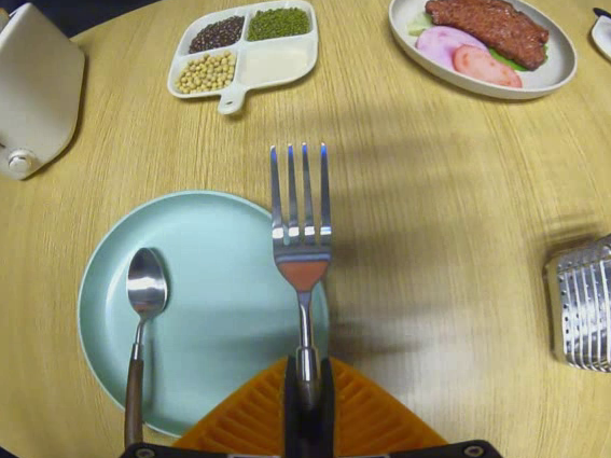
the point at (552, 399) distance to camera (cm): 19.9
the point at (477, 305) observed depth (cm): 23.7
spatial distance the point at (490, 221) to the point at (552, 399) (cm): 18.2
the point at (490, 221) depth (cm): 25.4
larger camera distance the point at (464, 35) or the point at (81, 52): point at (81, 52)
